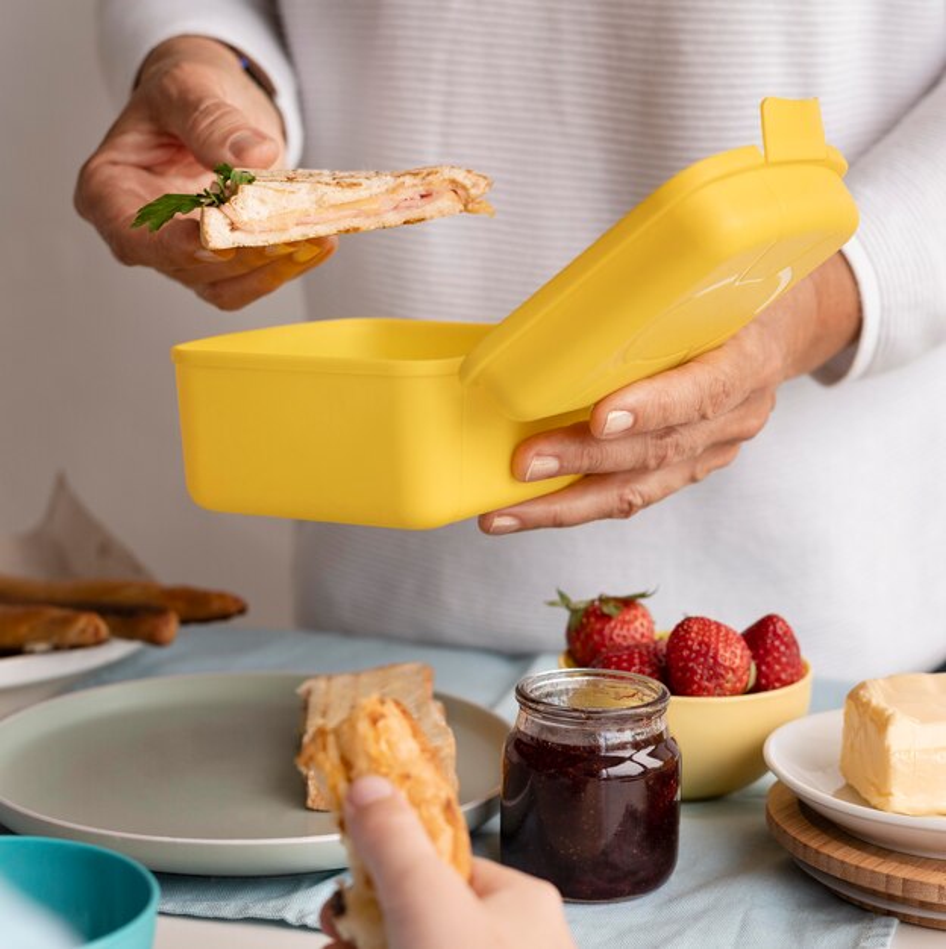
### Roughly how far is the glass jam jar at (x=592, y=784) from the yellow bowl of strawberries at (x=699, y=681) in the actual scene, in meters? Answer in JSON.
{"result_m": 0.102}

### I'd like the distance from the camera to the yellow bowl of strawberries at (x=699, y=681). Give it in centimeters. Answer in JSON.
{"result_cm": 85.9}

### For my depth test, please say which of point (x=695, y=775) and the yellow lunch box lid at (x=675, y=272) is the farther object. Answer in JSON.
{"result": "point (x=695, y=775)"}

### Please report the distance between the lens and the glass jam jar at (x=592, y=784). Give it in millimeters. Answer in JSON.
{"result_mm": 774}

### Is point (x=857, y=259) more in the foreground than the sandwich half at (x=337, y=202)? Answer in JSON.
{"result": false}

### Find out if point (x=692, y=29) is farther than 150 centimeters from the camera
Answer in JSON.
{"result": false}

